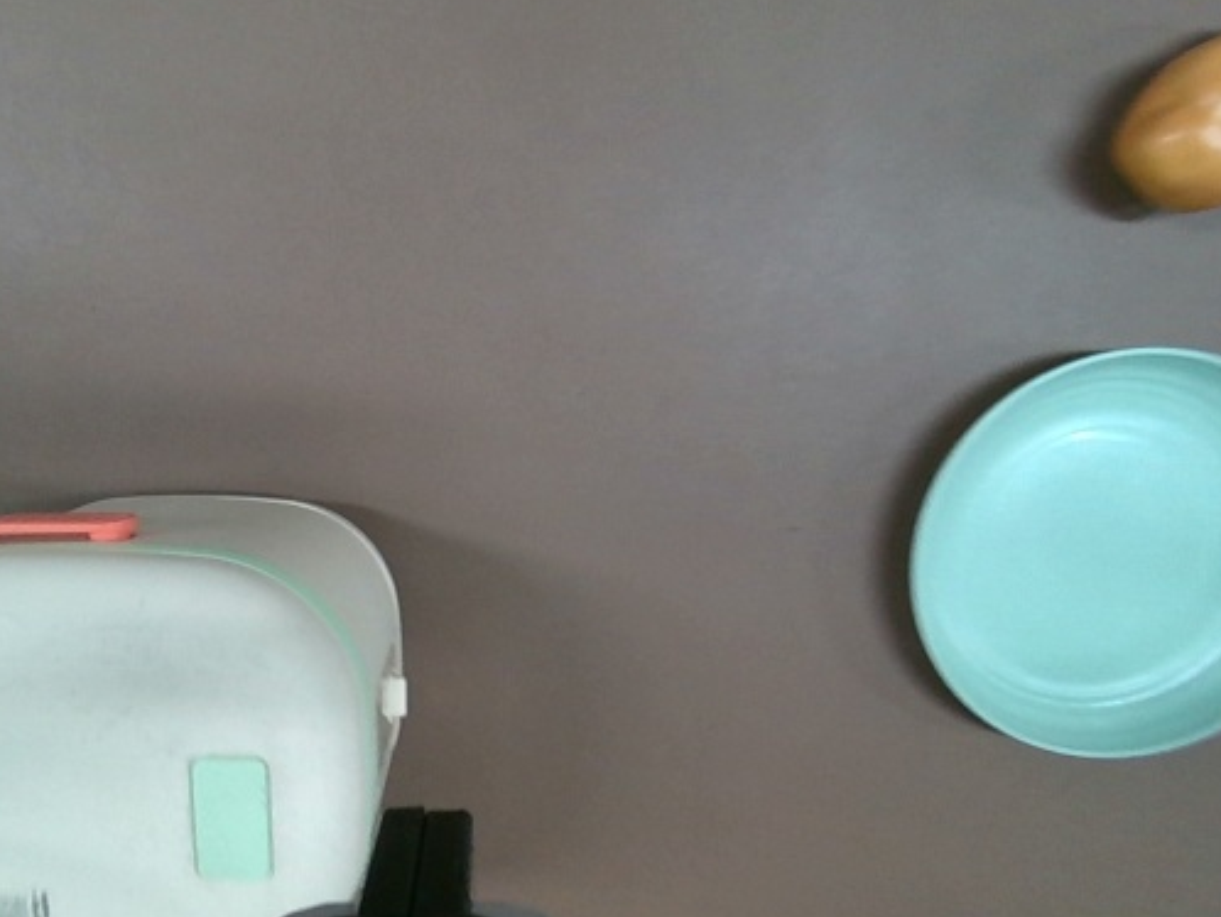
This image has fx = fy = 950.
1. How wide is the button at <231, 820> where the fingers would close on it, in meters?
About 0.025 meters across.
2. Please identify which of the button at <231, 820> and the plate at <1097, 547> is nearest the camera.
The button is the nearer one.
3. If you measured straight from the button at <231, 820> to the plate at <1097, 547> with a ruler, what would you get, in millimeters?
Somewhere around 413 millimeters.
